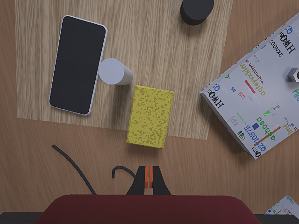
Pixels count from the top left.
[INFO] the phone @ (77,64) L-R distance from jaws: 4.4 inches to the left
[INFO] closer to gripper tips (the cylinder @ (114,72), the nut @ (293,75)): the cylinder
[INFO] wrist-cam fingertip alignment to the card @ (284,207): 9.8 inches to the right and 6.2 inches down
